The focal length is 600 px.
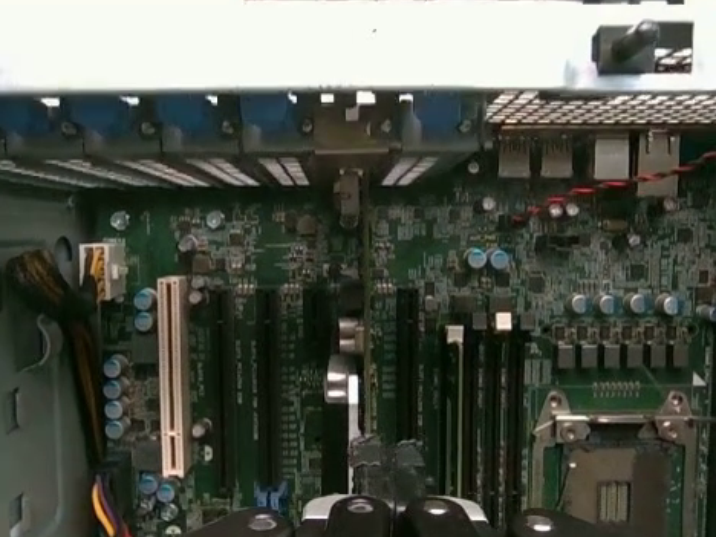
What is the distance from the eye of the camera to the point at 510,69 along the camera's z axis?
4.50 inches

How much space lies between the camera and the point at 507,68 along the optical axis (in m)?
0.114

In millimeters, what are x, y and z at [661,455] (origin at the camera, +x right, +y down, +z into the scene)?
(138, 85, 272)

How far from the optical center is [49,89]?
113 millimetres

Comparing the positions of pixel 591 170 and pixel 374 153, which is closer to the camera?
pixel 374 153

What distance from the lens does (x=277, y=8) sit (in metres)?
0.112

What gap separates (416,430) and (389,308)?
2.19 inches

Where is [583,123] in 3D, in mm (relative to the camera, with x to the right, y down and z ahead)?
(86, -55, 230)

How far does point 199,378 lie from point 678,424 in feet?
0.705

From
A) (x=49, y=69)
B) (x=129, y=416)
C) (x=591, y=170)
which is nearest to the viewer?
(x=49, y=69)

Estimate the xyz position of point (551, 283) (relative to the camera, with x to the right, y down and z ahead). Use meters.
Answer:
(0.086, 0.007, 0.268)

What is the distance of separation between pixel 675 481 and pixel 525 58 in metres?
0.238

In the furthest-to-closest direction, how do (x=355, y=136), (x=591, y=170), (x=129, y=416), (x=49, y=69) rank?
(x=129, y=416)
(x=591, y=170)
(x=355, y=136)
(x=49, y=69)

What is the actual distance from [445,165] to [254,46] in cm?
9.0

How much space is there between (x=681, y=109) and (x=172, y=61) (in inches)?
6.83

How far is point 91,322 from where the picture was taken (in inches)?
10.03

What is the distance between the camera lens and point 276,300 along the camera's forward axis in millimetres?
260

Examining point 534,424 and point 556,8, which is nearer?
point 556,8

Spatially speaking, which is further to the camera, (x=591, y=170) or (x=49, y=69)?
(x=591, y=170)

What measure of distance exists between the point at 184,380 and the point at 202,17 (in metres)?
0.181

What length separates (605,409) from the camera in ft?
0.888

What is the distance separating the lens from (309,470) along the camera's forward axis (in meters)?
0.268

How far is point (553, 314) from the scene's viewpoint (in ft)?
0.881
